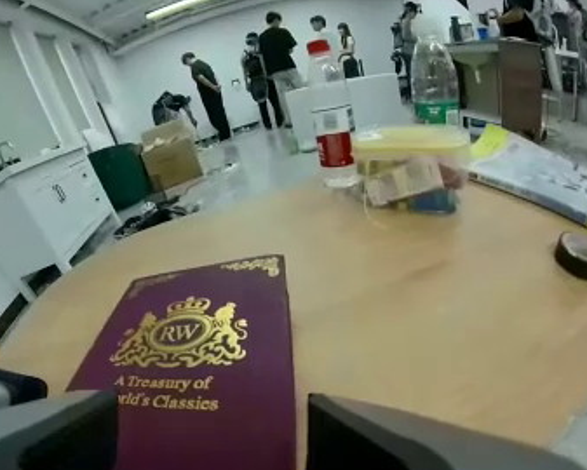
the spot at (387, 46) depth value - 475.3 centimetres.
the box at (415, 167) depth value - 30.5 centimetres.
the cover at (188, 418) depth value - 10.0 centimetres.
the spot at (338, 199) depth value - 40.5 centimetres.
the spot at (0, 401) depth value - 5.8 centimetres.
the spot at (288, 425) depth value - 9.8 centimetres.
